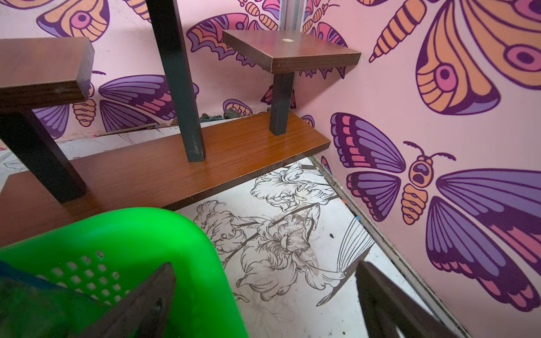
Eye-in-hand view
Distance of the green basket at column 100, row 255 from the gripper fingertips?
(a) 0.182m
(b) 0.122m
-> (b) 0.122m
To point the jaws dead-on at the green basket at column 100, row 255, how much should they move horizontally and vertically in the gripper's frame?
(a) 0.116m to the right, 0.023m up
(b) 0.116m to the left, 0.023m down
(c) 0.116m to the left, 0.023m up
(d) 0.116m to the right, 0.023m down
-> (b) 0.116m to the left, 0.023m down
